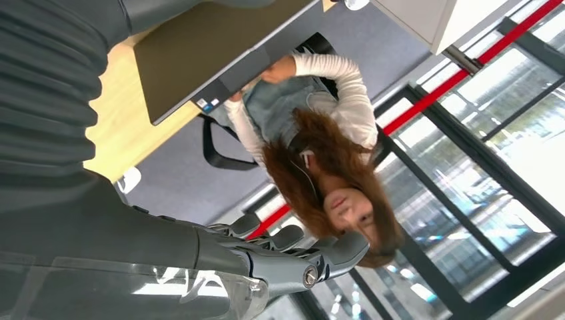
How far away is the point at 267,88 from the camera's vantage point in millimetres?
924

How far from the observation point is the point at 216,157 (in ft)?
3.56

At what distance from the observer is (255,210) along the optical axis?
12.645 feet
